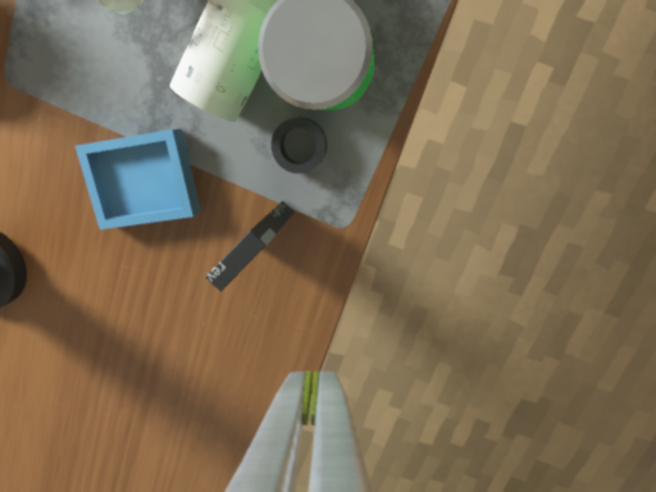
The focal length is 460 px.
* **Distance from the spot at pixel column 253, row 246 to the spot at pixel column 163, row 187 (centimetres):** 16
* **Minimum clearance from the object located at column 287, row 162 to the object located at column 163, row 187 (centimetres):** 8
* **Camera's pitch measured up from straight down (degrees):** 17
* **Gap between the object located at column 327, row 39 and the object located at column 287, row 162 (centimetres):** 1
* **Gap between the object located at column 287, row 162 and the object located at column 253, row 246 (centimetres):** 3
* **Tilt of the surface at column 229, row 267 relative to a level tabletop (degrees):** 0
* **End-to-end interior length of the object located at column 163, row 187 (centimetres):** 8
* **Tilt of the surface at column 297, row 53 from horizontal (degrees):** 0
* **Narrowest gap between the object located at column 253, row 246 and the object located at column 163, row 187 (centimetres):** 5
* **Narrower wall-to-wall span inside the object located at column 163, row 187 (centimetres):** 6
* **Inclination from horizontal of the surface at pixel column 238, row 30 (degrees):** 18
